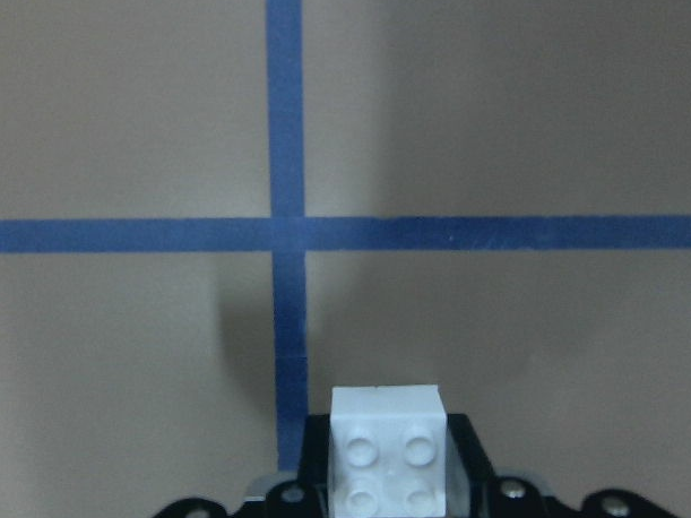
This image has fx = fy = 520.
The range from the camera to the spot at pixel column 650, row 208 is 16 centimetres.
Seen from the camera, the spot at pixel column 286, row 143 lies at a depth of 15 centimetres.
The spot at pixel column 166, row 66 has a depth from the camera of 15 centimetres.
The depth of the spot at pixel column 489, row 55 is 15 centimetres.
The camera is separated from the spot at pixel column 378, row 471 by 15 centimetres.
